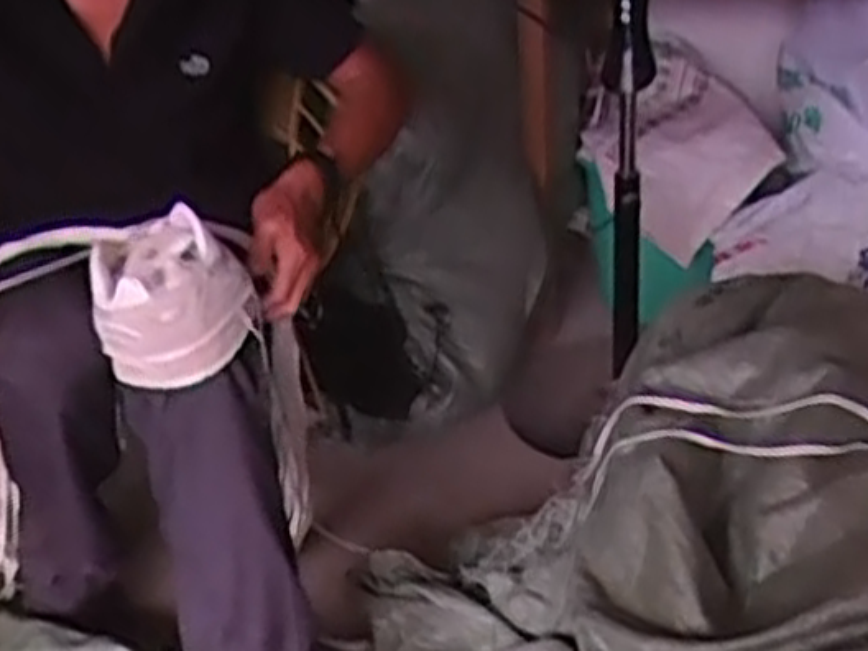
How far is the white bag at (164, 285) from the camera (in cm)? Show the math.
Endpoints: (177, 203), (177, 389)
Real size ≈ 17.2 cm
Size in pixels = 389 - 203 = 186 px
Focal length ≈ 1200 px
Depth = focal length * real size / size in pixels = 1200 * 17.2 / 186 = 111.0 cm
